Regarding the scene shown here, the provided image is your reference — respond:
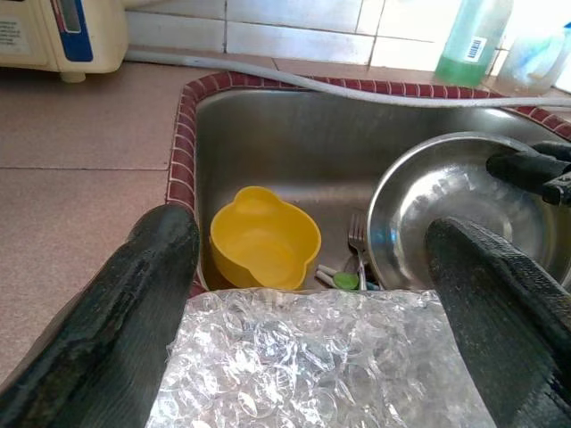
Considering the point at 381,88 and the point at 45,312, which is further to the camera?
the point at 381,88

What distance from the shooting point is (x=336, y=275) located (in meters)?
0.38

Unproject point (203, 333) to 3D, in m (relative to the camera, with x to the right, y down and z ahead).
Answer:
(-0.022, 0.032, 0.095)

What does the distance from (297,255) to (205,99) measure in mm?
178

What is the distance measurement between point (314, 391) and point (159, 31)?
0.44m

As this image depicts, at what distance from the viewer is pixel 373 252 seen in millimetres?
315

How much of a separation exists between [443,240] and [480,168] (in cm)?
24.3

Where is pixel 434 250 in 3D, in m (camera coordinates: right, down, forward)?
(0.041, 0.010, 0.099)

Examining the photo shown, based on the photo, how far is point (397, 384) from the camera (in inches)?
3.80

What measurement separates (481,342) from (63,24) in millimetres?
312

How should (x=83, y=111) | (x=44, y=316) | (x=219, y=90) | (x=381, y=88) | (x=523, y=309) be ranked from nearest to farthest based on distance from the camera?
(x=523, y=309) < (x=44, y=316) < (x=83, y=111) < (x=219, y=90) < (x=381, y=88)

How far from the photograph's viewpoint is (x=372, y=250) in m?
0.32

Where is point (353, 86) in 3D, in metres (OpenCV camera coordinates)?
(0.077, -0.148, 0.420)

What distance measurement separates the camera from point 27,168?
0.21 metres

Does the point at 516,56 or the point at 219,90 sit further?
the point at 516,56

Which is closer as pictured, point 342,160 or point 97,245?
point 97,245

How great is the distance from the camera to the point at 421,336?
103 mm

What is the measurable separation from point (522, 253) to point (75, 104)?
1.033ft

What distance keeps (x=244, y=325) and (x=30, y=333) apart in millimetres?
92

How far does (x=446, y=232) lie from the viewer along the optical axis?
9.3 centimetres

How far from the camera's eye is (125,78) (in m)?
0.34

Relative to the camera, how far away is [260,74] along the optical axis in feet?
1.28

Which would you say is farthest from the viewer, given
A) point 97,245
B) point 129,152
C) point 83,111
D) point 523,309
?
point 83,111
